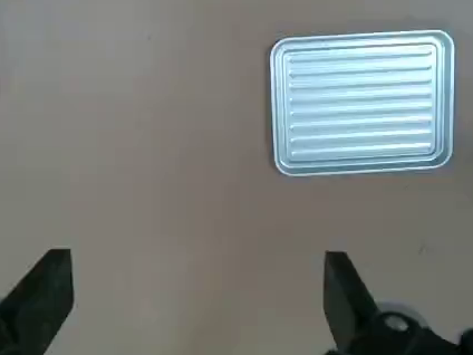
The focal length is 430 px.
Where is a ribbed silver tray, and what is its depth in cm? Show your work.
Location: (362, 103)
Edges: (271, 107), (453, 99)
Span in the image = sqrt((453 - 271)^2 + (107 - 99)^2) = 182 px
Actual span: about 25.9 cm
Distance = focal length * actual span / span in the image = 430 * 25.9 / 182 = 61.2 cm
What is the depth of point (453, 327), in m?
0.675
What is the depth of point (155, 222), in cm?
65.5
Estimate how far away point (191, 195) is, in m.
0.648
